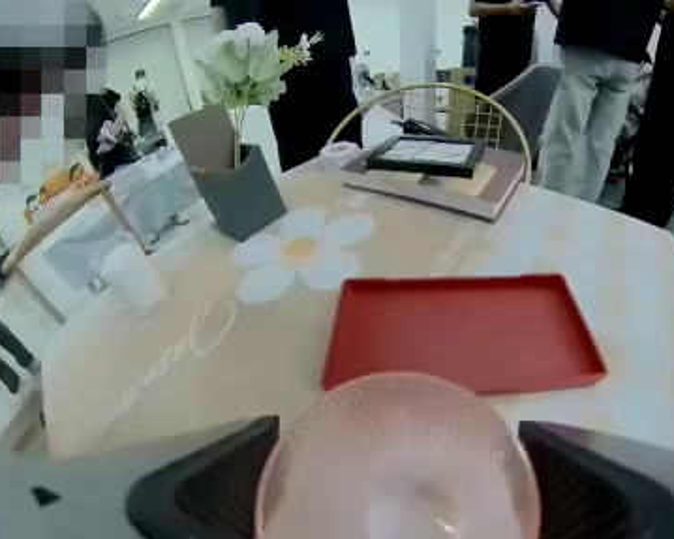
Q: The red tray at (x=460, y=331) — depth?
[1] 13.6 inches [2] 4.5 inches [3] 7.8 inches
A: 3
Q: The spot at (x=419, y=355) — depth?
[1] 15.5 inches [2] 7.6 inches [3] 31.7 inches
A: 2
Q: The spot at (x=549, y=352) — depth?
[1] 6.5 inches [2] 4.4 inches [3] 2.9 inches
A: 1
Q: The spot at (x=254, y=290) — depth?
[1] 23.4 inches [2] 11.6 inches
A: 2
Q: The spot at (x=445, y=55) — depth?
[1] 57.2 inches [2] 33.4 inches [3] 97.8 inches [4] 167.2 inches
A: 3
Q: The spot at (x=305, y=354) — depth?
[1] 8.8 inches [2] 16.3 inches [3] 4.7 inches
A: 1
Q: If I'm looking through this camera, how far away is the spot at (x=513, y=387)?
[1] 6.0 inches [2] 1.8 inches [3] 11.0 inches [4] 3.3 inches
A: 1
